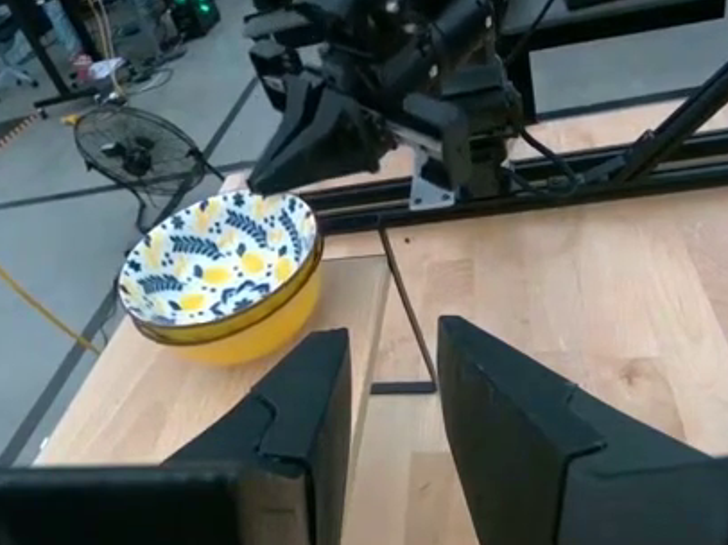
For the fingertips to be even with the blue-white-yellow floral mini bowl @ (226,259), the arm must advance 0.254 metres.
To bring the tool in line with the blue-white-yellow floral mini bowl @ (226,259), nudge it left.
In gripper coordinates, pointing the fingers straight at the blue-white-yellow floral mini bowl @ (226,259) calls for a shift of 0.080 metres to the left and 0.088 metres down.
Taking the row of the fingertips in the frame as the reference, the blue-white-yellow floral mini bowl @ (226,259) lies above it.
